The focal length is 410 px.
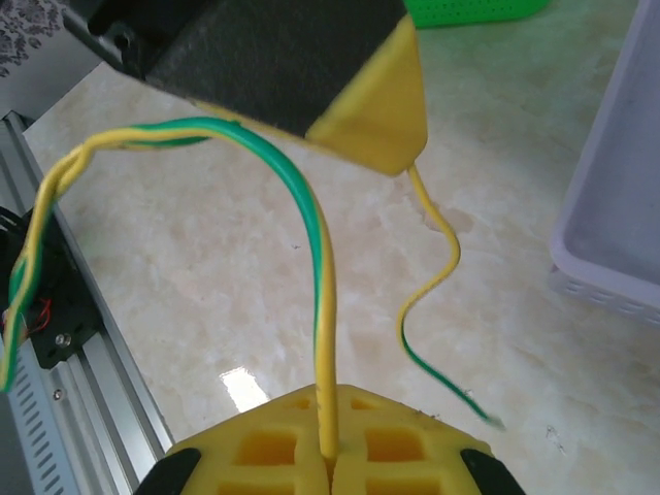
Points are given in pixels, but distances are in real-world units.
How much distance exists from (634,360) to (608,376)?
18 mm

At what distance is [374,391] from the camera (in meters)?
0.287

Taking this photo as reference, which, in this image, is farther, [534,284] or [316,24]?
[534,284]

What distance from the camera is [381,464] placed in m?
0.060

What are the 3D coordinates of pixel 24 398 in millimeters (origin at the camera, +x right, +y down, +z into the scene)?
(-294, 141, 386)

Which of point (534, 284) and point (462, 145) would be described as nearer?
point (534, 284)

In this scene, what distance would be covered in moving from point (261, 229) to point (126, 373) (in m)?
0.176

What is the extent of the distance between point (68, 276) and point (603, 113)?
1.549ft

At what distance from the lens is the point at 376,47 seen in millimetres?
88

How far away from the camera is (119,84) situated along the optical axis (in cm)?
52.4

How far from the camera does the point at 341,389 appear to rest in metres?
0.086

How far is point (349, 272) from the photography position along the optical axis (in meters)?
0.326

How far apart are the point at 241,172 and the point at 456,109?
0.208 metres

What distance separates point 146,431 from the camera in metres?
0.330

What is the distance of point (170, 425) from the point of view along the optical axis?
32.7cm

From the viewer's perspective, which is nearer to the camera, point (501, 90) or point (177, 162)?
point (501, 90)

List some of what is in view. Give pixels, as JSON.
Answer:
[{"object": "thin yellow-and-green cable", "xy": [309, 211]}]

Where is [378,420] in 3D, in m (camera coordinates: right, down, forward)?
(0.009, 0.030, 0.073)
